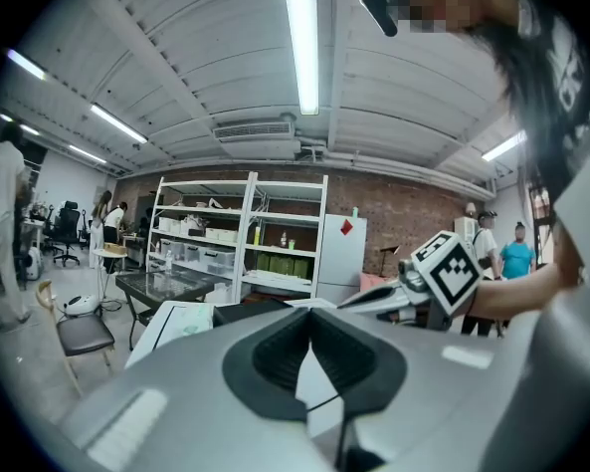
distance from camera to the box at (x=246, y=314) ... 0.43 metres
point (x=266, y=191)/point (x=282, y=284) farther from lens ... Point (x=266, y=191)
point (x=378, y=118) distance to camera ... 1.59 metres
point (x=394, y=274) depth ... 2.22 metres
